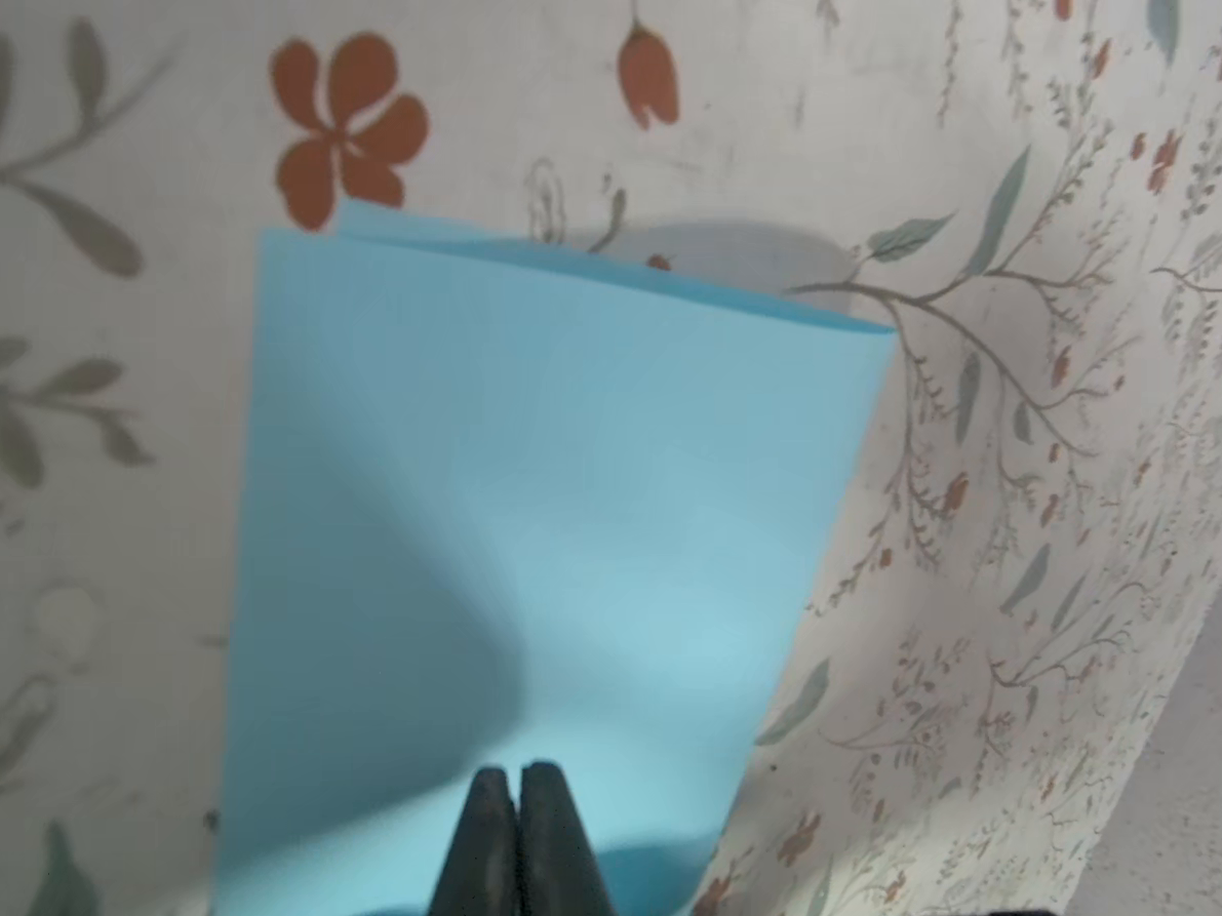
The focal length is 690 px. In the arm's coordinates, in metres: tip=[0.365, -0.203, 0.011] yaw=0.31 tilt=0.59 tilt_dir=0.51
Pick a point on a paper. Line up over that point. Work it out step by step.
Paper: pixel (558, 461)
Where the gripper would land: (485, 762)
Gap right in the picture ≈ 0.012 m
Gap up in the picture ≈ 0.043 m
Picture right, in the arm's axes = (cos(yaw), sin(yaw)) = (cos(0.31), sin(0.31)) = (0.952, 0.305)
Picture up, in the arm's axes = (-sin(yaw), cos(yaw)) = (-0.305, 0.952)
Move = gap right × picture right + gap up × picture up = 0.012 × (0.952, 0.305) + 0.043 × (-0.305, 0.952) = (-0.002, 0.045) m
New position = tip + move = (0.365, -0.203) + (-0.002, 0.045) = (0.363, -0.158) m
Length of the move = √((-0.002)² + 0.045²) = 0.045 m
Lined up already (within 0.02 m)? 0.045 ≥ 0.02, so no
